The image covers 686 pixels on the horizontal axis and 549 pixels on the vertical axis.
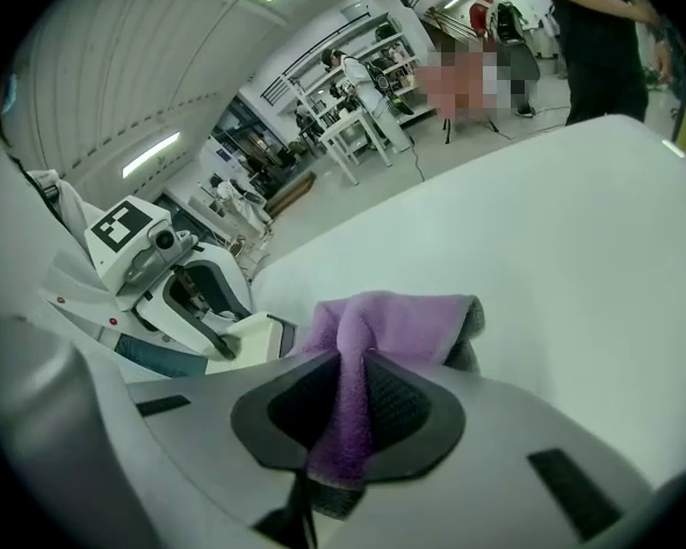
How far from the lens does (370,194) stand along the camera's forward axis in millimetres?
1940

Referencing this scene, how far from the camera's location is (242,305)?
0.448 ft

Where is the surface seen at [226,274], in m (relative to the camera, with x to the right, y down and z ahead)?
(-0.109, 0.001, 0.149)

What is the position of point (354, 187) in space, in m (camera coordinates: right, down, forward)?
(0.156, -1.228, 2.291)

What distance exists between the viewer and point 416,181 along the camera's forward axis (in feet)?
5.10

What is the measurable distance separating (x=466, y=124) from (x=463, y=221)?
2630 millimetres

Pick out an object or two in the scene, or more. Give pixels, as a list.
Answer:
- cloth [391, 316]

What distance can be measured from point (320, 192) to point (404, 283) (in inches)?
128.91

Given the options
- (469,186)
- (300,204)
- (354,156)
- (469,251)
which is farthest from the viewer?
(300,204)

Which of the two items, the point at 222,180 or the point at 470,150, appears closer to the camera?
the point at 470,150

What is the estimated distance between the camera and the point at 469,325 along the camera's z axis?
4.37 inches

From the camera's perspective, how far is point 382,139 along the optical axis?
229.9cm

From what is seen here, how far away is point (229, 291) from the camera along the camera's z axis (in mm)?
140

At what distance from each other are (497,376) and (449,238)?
124mm

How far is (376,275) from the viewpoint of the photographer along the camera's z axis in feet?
0.61

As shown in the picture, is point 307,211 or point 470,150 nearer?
point 470,150

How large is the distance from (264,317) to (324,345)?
44mm

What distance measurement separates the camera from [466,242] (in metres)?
0.14
